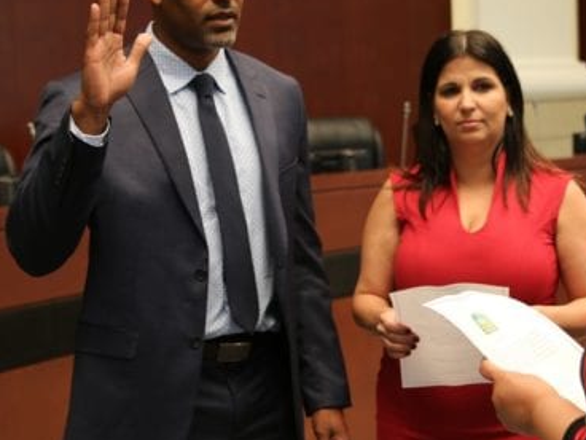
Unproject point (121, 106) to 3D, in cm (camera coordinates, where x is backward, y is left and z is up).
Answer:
(-206, 27, 18)

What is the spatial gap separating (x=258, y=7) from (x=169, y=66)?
5.13 metres

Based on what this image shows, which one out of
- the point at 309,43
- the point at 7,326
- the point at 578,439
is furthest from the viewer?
the point at 309,43

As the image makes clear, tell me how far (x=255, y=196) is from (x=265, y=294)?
0.16 metres

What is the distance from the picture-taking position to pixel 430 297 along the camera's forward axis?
7.01 ft

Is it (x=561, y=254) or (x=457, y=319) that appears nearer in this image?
(x=457, y=319)

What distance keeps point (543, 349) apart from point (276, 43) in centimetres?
569

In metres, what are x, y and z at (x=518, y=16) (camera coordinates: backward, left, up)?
(-7.56, -1.34, 1.20)

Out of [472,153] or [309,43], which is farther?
[309,43]

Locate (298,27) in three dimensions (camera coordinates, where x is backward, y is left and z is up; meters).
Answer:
(-7.33, -0.03, 1.09)

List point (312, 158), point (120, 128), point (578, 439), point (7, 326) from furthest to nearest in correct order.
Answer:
point (312, 158) > point (7, 326) > point (120, 128) > point (578, 439)

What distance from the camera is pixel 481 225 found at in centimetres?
245

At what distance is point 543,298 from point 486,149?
320mm

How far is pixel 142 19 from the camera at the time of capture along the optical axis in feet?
21.3

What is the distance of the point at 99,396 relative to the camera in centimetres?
200

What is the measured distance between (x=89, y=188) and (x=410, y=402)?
0.86 meters

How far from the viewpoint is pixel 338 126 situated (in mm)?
5208

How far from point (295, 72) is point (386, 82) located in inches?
27.7

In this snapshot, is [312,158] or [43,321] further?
[312,158]

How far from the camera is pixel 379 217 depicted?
2554mm

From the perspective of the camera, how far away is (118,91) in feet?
5.94

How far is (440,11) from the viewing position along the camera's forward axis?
796cm

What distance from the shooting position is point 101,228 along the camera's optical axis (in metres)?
1.99
